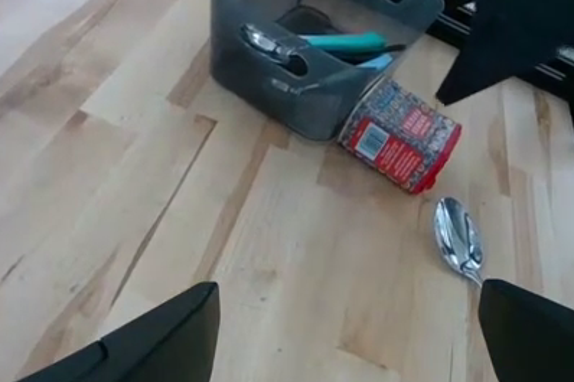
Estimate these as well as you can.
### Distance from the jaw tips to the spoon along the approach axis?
Roughly 9.3 inches

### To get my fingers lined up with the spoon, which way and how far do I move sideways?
Right 4.1 inches

